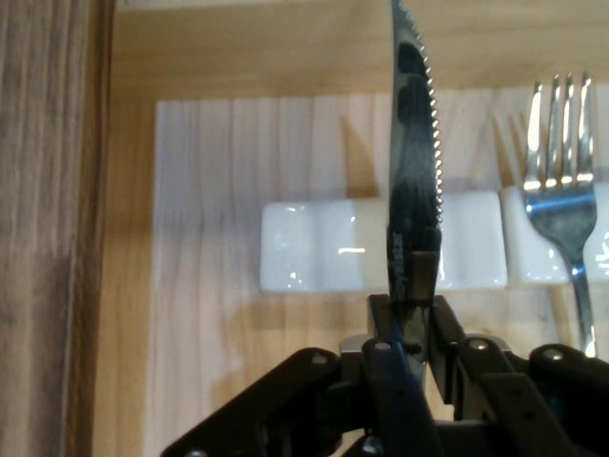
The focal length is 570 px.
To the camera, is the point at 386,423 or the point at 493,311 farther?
the point at 493,311

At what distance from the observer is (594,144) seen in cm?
25.4

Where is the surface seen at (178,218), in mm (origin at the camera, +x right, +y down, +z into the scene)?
(-61, -5, 278)

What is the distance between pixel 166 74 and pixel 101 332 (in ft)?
0.405

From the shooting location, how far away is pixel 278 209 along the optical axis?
25.4cm

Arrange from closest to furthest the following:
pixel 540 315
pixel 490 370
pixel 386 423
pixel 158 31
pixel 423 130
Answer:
pixel 386 423 → pixel 490 370 → pixel 423 130 → pixel 158 31 → pixel 540 315

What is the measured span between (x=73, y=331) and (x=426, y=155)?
0.113 metres

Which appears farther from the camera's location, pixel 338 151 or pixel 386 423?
pixel 338 151

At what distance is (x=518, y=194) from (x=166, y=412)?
18.3cm

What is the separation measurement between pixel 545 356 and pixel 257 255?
0.514 feet

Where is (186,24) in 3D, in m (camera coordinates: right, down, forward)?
(-0.043, -0.073, 0.208)

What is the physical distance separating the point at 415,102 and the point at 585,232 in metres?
0.122

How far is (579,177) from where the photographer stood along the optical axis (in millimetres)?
238

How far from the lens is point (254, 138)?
0.279m

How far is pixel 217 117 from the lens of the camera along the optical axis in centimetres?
28.3

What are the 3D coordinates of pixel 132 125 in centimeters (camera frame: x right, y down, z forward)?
(-8.6, -5.1, 28.8)

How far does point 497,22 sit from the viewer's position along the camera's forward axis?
20.6 cm

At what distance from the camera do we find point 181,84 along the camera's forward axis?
10.39 inches

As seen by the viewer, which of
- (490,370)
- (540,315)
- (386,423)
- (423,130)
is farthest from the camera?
(540,315)

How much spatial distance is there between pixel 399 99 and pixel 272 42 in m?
0.088

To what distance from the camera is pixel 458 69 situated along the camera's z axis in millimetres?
246

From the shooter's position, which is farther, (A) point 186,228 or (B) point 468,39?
(A) point 186,228

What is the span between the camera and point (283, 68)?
24.5 cm
